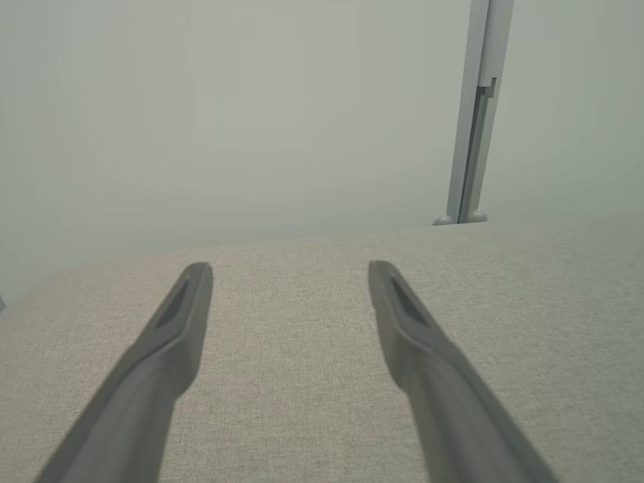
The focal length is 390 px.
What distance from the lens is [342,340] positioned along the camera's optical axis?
1.046 feet

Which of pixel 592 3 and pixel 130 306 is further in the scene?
pixel 592 3

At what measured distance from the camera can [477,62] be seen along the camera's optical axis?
0.711 m

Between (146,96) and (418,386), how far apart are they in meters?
0.708

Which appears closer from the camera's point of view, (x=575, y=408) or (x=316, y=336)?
(x=575, y=408)

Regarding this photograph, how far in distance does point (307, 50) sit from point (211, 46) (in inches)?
6.26

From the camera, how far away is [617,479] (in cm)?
22.1

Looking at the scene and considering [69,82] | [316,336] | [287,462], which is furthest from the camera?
[69,82]

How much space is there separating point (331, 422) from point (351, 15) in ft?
2.058

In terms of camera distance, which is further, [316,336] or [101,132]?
[101,132]

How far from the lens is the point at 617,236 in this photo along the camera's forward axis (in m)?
0.467

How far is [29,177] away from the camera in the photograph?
66.8 centimetres

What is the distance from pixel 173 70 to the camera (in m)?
0.635

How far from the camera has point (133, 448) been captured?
0.060 meters

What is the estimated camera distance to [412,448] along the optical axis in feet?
0.781

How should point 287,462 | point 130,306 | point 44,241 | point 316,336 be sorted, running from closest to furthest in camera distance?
point 287,462
point 316,336
point 130,306
point 44,241

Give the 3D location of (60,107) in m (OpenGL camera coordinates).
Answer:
(-0.443, 0.228, -0.628)

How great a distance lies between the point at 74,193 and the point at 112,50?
0.267 meters

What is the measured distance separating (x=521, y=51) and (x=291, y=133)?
1.428 ft

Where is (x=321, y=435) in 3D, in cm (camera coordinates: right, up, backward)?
(0.0, -12.3, -24.6)

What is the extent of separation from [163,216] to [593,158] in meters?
0.876

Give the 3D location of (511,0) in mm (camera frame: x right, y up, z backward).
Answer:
(320, 408, -669)

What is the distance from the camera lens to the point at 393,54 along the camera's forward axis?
0.680 metres
